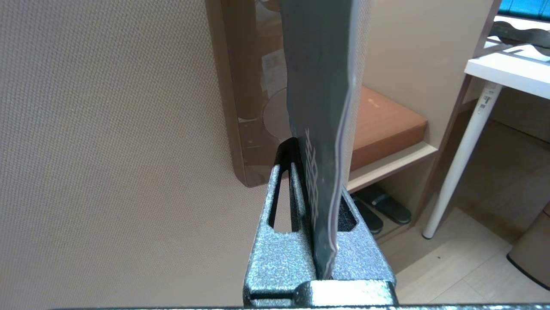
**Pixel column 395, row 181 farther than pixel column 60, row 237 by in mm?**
About 962mm

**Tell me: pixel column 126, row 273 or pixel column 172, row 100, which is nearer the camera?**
Pixel column 172, row 100

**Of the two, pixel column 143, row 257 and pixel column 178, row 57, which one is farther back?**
Pixel column 143, row 257

